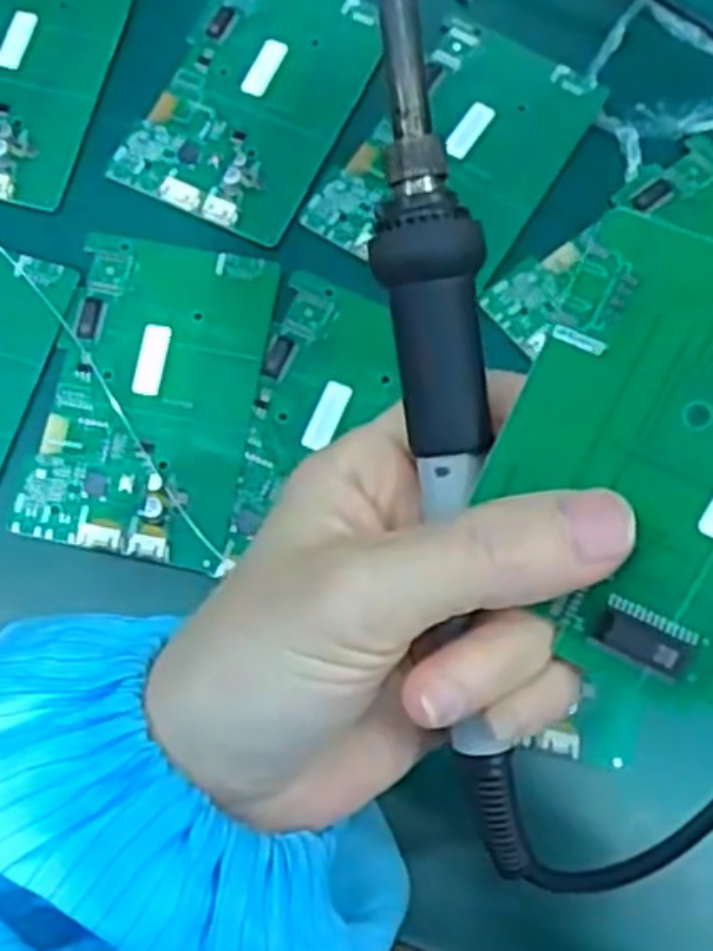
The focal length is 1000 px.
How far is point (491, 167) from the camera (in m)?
0.426
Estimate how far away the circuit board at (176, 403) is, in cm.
39.1
